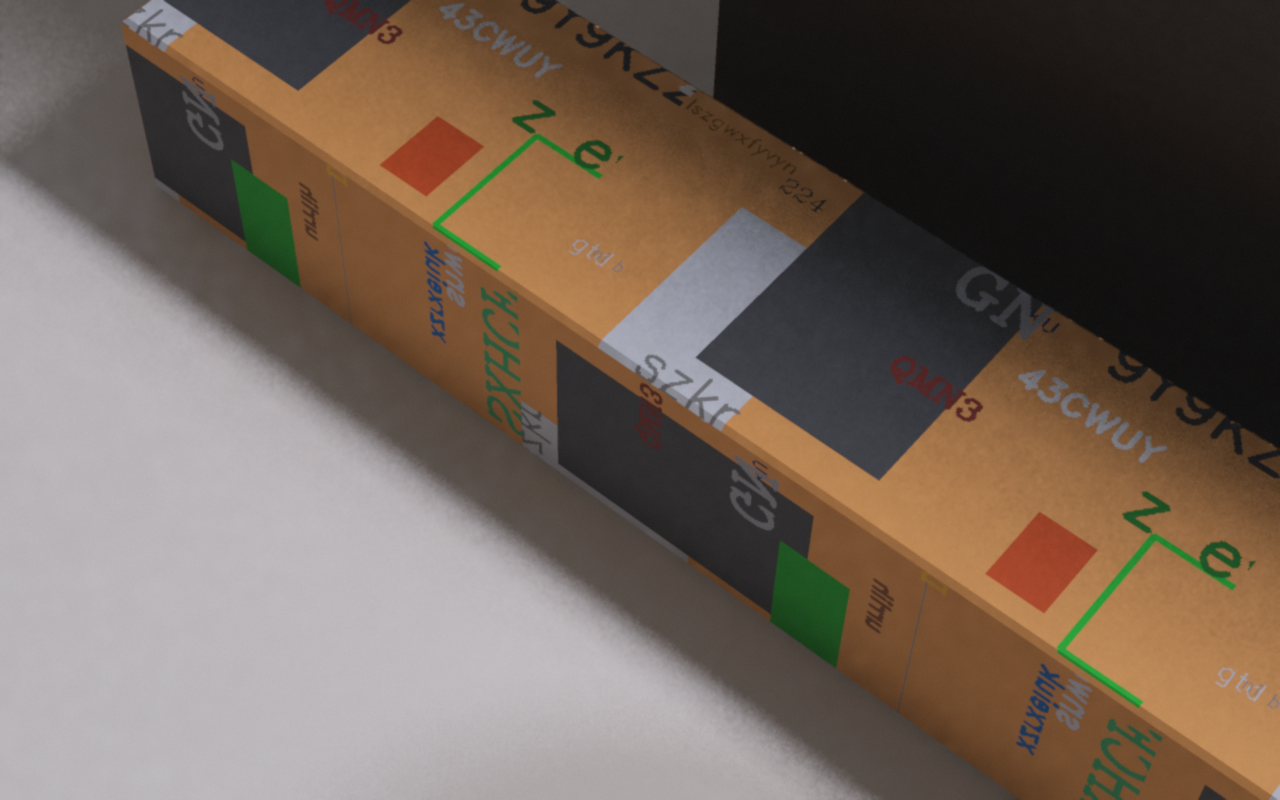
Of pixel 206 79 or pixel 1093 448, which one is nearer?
pixel 1093 448

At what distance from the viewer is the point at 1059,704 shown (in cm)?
28.9

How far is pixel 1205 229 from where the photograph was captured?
31.7cm

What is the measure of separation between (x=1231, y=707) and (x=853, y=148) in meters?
0.11

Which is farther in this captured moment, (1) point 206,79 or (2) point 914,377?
(1) point 206,79

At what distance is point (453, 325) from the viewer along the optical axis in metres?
0.33

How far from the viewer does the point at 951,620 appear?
29.3 centimetres

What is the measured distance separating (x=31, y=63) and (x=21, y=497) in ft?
0.27

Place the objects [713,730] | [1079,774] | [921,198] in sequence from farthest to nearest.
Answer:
[921,198] → [713,730] → [1079,774]

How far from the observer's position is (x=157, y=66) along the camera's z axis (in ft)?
1.12

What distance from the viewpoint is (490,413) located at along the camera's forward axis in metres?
0.34

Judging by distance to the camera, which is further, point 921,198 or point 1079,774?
point 921,198

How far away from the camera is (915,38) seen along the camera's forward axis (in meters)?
0.33

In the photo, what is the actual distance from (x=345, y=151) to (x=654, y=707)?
0.09 metres

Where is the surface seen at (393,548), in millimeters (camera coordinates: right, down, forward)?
(-34, 20, 332)

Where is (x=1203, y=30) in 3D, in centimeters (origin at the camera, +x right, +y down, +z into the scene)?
(6.8, -4.5, 29.3)

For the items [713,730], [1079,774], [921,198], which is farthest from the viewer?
[921,198]

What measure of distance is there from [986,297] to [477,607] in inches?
3.13

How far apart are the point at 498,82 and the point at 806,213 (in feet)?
0.15

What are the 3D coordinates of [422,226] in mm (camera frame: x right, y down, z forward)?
(-29, -23, 319)

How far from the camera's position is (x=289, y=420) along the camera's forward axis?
1.130 ft

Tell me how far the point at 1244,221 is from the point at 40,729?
169 mm

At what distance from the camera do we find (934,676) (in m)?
0.30
